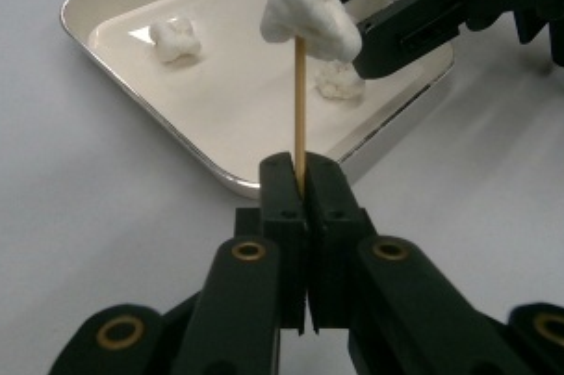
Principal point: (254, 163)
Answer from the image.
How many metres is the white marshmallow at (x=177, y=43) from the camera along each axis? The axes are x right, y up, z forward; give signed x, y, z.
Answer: (-0.035, 0.054, 0.182)
